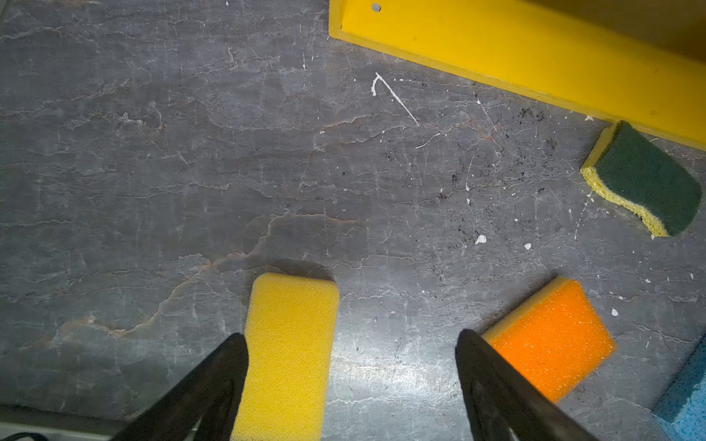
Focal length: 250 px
Input: Which sits closer to the frame's left border: the yellow sponge at column 290, row 325 or the green sponge at column 628, row 170?
Output: the yellow sponge
Input: Turn the image a quarter turn anticlockwise: which of the green sponge at column 628, row 170 or the yellow sponge at column 290, row 325 is then nearer the left-hand edge?
Output: the green sponge
Input: Suppose the green sponge at column 628, row 170 slid a tiny bit left within the picture. Would its on-screen distance from the yellow sponge at column 290, row 325 grow?
Output: no
Input: Which of the orange sponge at column 552, row 339 or the green sponge at column 628, row 170 leaves more empty space between itself and the bottom of the image?
Output: the green sponge
